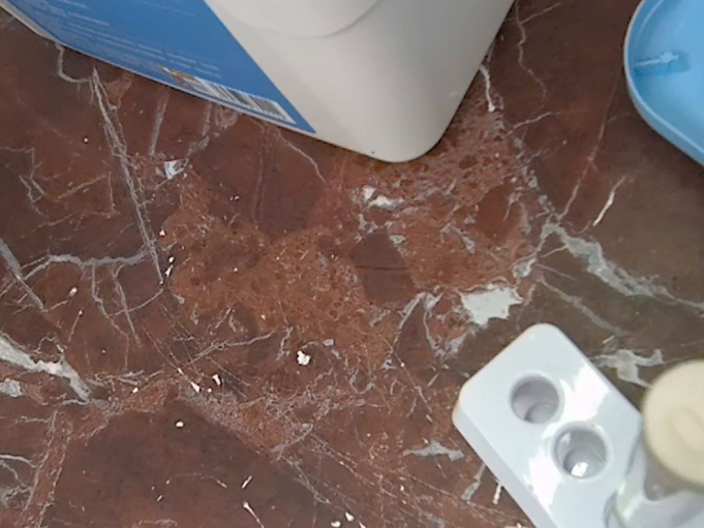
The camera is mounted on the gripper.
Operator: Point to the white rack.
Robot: (574, 514)
